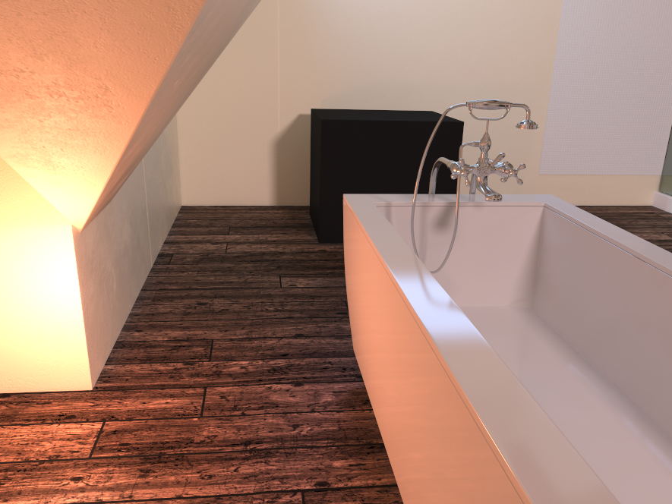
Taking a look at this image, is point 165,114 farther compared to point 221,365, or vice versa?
point 221,365

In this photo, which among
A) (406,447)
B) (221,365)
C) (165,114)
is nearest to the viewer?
(406,447)

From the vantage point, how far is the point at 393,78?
5.08 meters

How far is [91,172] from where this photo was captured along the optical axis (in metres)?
1.69

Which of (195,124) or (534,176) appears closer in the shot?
(195,124)

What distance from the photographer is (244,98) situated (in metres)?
5.01

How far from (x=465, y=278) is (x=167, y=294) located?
61.7 inches

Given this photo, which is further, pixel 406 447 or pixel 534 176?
pixel 534 176

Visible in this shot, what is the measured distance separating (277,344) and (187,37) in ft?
5.91

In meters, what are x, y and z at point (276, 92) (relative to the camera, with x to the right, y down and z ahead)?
(-0.44, -1.17, 5.02)

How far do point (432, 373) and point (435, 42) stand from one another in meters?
4.26

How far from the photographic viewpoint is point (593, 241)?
2.04m

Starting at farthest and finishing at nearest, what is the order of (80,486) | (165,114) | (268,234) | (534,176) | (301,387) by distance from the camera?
1. (534,176)
2. (268,234)
3. (301,387)
4. (165,114)
5. (80,486)

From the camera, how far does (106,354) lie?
8.49 feet

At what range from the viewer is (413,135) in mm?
4097

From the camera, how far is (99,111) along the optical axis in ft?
4.43

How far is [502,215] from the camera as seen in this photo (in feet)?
7.87

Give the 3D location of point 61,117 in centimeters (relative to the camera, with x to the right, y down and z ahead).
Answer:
(-55, -27, 137)

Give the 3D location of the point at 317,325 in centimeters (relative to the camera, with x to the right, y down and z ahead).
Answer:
(-8, 32, 296)

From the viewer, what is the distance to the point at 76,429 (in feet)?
6.94

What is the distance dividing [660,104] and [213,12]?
199 inches

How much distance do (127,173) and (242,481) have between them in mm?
1168

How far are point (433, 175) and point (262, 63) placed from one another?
2840mm
